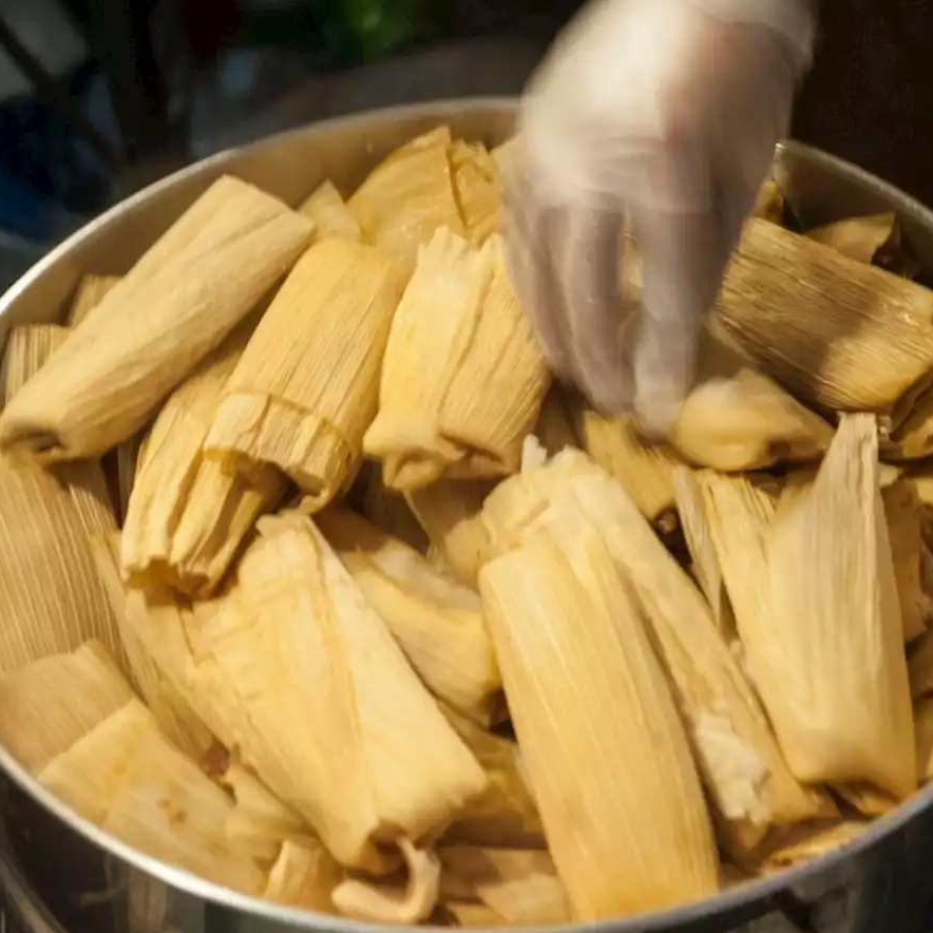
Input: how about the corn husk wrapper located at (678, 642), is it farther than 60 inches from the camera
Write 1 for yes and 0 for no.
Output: 0
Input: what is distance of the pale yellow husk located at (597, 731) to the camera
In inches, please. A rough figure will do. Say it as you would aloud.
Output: twenty-eight inches
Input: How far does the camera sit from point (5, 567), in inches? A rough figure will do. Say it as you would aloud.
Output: thirty-one inches
